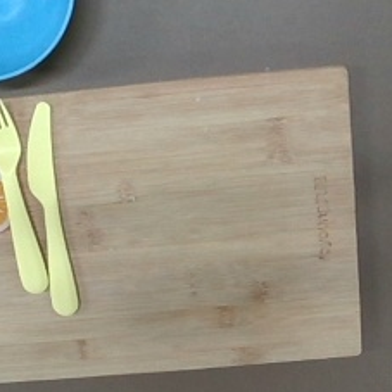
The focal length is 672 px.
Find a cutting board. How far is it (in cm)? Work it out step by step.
Pixel: (158, 218)
Edge pixels: (136, 86), (162, 371)
Apparent size = √((162 − 136)² + (371 − 86)²) = 286 px
True size ≈ 23.8 cm
Depth = focal length × true size / apparent size = 672 × 23.8 / 286 = 55.9 cm
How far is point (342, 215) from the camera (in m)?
0.53
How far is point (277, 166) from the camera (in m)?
0.53
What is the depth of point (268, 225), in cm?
53.6
